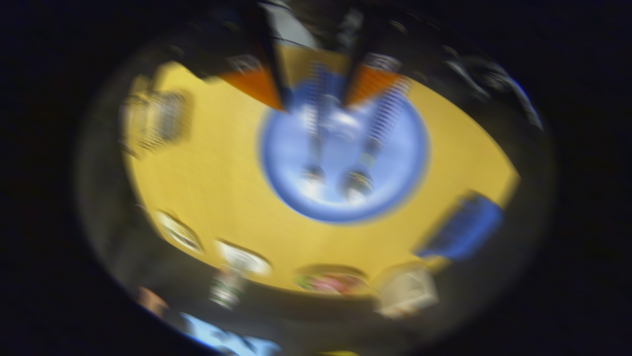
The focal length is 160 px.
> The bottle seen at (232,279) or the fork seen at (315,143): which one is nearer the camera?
the fork
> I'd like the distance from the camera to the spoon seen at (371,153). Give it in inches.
~7.1 inches
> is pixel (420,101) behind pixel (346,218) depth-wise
no
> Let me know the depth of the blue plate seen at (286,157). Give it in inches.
~7.9 inches
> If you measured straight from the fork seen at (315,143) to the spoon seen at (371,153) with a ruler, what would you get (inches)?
~2.6 inches
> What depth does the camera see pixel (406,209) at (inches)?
~9.2 inches
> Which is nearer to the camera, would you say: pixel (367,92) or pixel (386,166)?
pixel (367,92)
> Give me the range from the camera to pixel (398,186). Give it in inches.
~7.8 inches
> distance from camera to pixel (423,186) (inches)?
~8.3 inches
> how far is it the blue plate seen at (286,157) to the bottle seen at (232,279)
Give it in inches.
~13.9 inches
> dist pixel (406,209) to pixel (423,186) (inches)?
~2.1 inches
